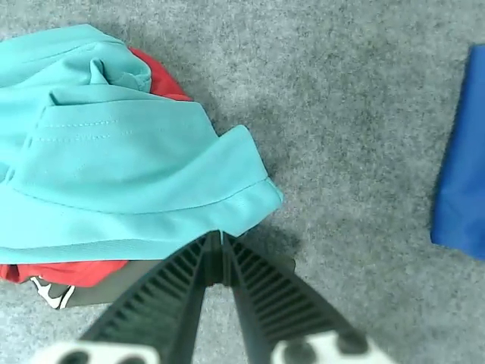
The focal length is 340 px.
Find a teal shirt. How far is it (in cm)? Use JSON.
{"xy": [117, 171], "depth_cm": 17.5}
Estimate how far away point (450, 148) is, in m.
0.253
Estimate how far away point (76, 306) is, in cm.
27.3
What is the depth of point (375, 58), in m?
0.251
